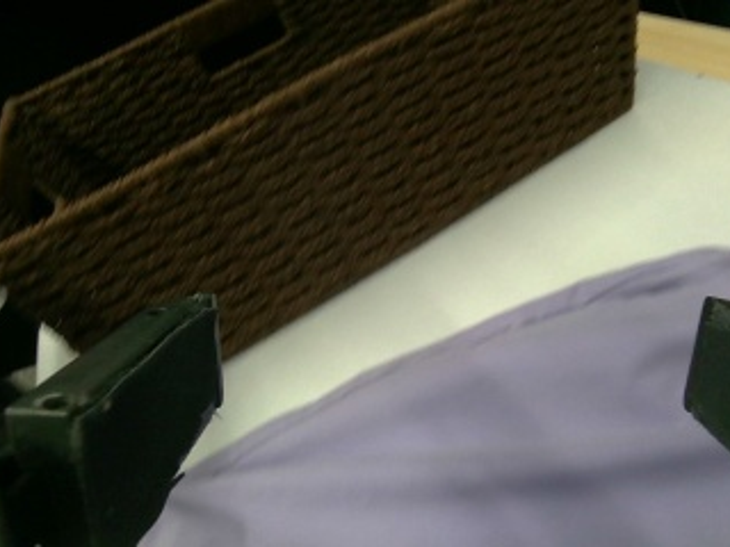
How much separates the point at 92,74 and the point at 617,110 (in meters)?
0.404

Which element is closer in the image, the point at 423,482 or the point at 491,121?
the point at 423,482

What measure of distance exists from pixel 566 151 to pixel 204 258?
24.1 cm

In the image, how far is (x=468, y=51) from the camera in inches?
10.09

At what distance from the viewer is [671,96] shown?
0.328m

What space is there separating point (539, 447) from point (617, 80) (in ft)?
0.809

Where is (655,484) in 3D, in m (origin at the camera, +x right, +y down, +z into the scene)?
(0.110, 0.080, 0.178)

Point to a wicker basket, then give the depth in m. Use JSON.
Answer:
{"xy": [320, 147], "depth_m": 0.252}

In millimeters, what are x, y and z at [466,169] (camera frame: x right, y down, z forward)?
(62, -62, 295)

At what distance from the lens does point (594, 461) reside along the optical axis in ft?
0.627

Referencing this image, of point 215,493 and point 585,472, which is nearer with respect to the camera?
point 585,472

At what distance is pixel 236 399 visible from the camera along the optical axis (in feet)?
0.923

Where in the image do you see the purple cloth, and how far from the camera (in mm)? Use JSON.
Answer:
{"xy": [514, 434], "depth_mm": 211}

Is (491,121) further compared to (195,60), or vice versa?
(195,60)

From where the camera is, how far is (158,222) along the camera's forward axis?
0.242 m

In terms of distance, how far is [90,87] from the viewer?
0.417 m

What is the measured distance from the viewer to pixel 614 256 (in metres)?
0.255

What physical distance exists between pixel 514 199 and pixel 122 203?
0.726 ft

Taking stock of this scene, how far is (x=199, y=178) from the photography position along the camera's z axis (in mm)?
239
